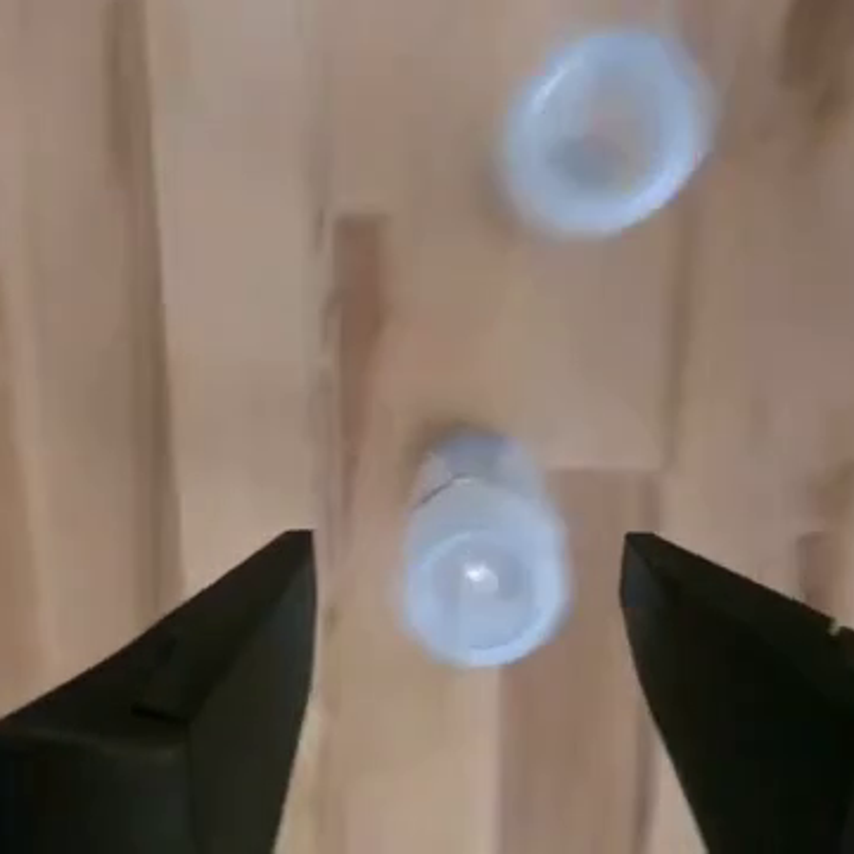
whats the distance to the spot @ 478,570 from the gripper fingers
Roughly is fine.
roughly 0.04 meters
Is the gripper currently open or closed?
It is open.
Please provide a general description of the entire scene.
The camera looks down on a wooden surface made of light and medium brown strips. Two pale, translucent objects with round rims rest on it, one near the lower centre and the other toward the upper right. Two dark gripper jaws enter from the lower corners of the view.
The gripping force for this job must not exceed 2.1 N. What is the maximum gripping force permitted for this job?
The maximum permitted gripping force is 2.1 N.
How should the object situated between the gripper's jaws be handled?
Grip it gently by its sides.
